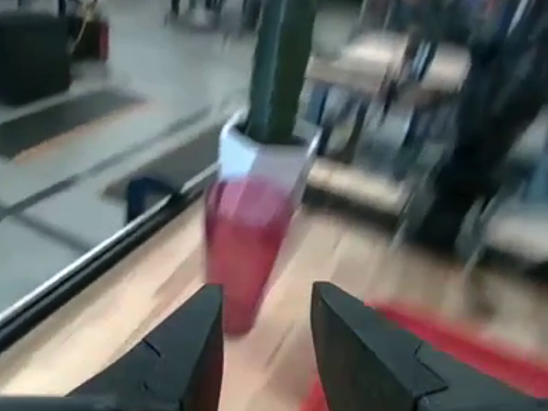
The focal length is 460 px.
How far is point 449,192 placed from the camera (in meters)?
0.700

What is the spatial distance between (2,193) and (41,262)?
0.628 metres

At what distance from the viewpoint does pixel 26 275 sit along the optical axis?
5.627 ft

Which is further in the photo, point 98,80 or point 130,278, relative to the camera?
point 98,80

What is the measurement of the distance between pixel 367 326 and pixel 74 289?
495 millimetres

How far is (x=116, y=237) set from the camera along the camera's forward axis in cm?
59.6

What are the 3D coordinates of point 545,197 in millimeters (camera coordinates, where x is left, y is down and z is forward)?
(-319, -8, 569)

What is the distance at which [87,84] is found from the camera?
149.75 inches

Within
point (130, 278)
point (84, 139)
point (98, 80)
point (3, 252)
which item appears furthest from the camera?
point (98, 80)

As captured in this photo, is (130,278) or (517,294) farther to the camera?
(517,294)

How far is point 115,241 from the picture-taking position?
589 mm

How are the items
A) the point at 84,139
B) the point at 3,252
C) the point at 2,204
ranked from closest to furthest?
the point at 3,252
the point at 2,204
the point at 84,139

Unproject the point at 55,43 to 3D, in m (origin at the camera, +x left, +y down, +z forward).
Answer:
(1.631, -1.213, 3.326)

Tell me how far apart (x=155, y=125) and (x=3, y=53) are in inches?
43.59

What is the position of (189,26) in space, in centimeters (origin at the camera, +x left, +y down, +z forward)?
(108.1, -225.4, 579.0)

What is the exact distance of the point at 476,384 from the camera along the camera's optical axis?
2.48 inches

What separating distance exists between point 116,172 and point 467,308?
7.543 ft

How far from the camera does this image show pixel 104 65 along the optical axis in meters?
4.339

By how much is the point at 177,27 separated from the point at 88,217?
13.548ft

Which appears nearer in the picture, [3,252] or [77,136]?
[3,252]

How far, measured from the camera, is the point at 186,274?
1.898 feet

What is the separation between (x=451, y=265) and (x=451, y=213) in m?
0.079

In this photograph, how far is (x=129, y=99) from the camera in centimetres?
367.7
